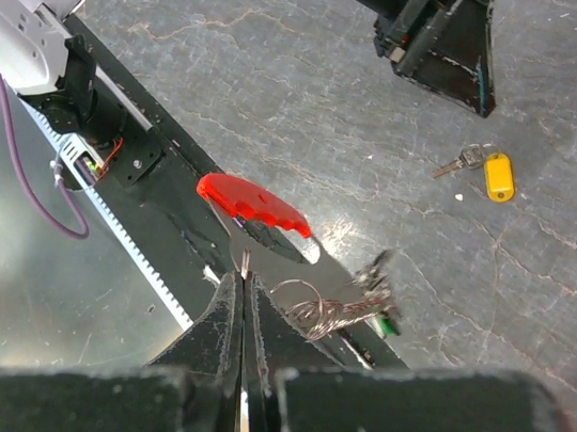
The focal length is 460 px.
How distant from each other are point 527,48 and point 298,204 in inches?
10.94

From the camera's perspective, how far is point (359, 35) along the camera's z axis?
547 mm

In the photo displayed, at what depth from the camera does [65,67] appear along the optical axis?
0.478m

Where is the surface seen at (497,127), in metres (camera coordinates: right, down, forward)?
(0.204, -0.087, 0.473)

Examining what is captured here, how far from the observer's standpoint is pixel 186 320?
506 mm

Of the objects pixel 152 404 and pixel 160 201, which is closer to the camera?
pixel 152 404

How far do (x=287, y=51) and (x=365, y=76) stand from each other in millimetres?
106

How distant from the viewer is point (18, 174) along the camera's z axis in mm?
649

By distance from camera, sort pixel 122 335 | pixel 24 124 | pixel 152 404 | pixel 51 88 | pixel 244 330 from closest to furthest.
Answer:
pixel 152 404 → pixel 244 330 → pixel 51 88 → pixel 122 335 → pixel 24 124

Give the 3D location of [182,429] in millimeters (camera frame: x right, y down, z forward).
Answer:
(-9, 18, 38)

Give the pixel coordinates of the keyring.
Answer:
(325, 310)

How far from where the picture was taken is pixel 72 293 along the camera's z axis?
56.2 centimetres

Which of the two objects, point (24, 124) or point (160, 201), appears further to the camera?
point (24, 124)

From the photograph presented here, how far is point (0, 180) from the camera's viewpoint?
0.658 meters

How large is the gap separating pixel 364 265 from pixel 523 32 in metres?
0.287

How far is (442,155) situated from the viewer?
480 mm

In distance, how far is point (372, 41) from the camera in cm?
54.1

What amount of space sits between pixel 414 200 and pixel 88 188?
0.416 m
